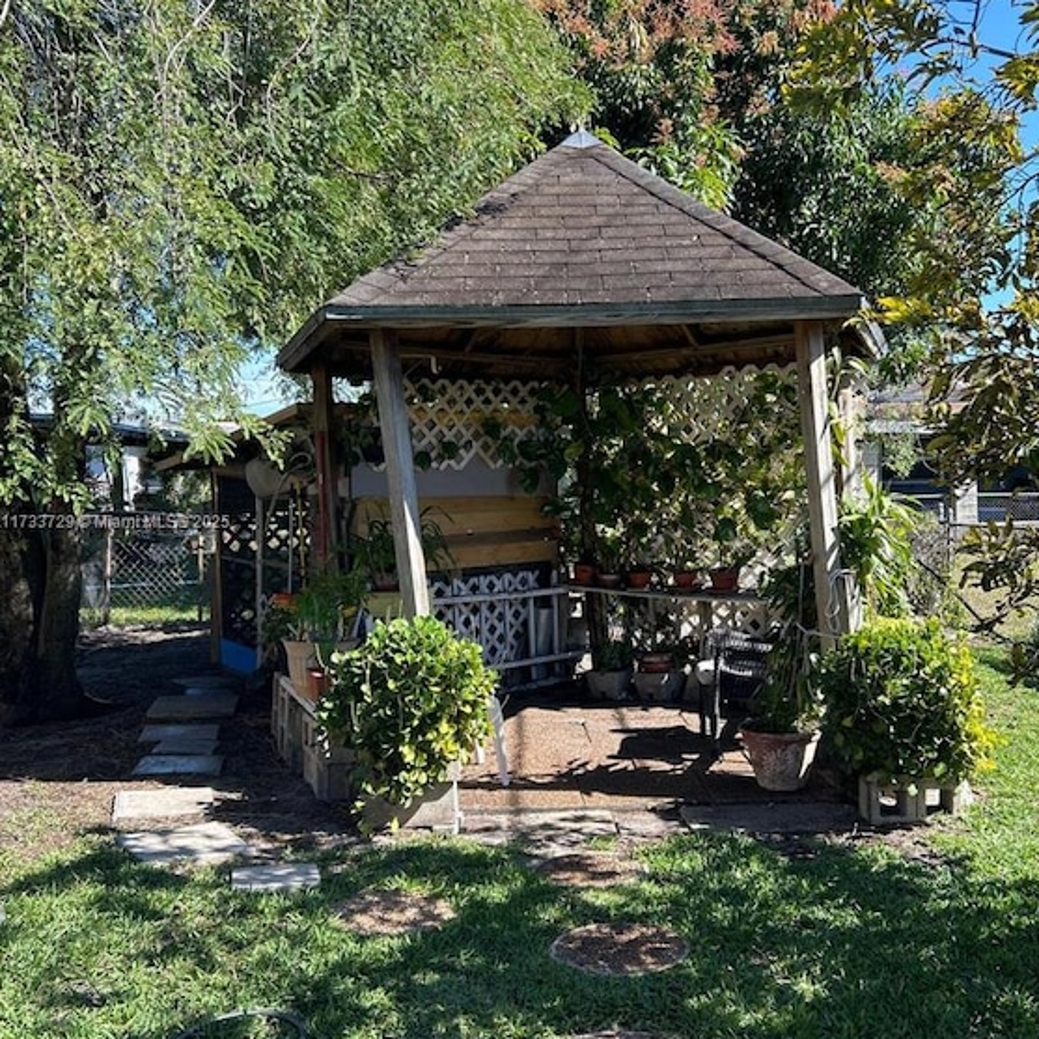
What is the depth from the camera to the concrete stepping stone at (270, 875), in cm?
491.0
